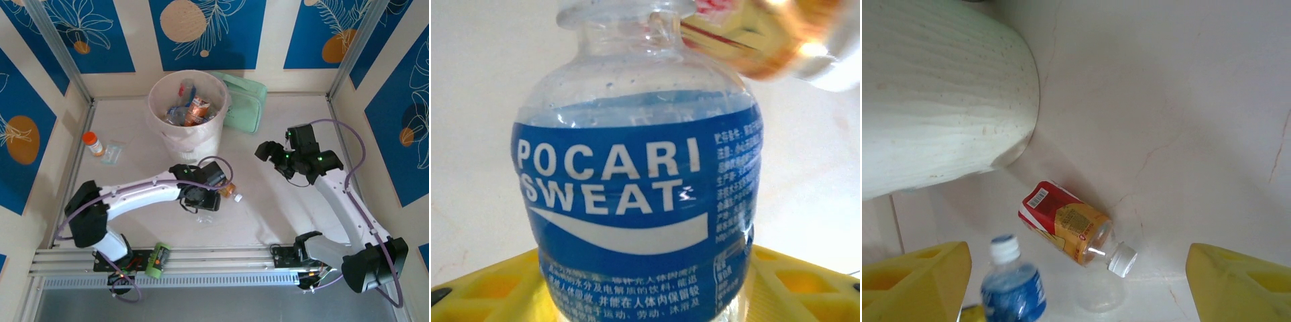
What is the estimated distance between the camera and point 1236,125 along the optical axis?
0.724 ft

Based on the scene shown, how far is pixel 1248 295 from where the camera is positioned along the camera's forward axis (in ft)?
0.21

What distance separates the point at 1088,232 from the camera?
267 millimetres

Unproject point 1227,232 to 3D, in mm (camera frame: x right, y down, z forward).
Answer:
(136, 64, 233)

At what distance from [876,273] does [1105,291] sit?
29.1 cm

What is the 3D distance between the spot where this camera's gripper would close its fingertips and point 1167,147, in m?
0.19

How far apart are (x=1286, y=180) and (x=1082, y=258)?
189 mm

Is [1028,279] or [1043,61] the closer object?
[1028,279]

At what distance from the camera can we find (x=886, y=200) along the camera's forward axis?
0.73 metres

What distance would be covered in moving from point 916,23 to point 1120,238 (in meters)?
0.28

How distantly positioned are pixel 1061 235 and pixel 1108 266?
0.06 m

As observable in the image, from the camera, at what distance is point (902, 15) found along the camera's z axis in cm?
20.9

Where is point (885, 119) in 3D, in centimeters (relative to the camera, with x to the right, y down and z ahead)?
(-14.6, -3.2, 20.1)

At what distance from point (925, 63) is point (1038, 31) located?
0.17 m

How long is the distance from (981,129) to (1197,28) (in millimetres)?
231

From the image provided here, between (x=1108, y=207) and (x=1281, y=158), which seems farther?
(x=1108, y=207)

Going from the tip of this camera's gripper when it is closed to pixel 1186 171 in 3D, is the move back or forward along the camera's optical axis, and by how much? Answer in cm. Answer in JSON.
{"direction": "forward", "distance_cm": 15.4}

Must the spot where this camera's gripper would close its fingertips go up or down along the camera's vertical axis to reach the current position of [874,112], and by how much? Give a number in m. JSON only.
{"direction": "up", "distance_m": 0.069}

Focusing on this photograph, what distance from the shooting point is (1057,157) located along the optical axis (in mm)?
339

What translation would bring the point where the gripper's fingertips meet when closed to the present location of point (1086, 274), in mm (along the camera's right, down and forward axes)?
(13, 109, 236)

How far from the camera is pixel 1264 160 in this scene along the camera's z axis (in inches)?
8.34

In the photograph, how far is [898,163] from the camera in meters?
0.23

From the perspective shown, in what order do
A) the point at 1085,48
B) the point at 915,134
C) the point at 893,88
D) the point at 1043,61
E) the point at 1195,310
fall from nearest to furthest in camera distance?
the point at 893,88 < the point at 915,134 < the point at 1195,310 < the point at 1085,48 < the point at 1043,61

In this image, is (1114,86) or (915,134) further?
(1114,86)

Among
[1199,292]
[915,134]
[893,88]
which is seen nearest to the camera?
[1199,292]

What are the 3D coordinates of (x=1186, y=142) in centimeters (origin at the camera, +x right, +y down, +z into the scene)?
(10.4, -1.7, 24.6)

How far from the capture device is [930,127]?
0.769 feet
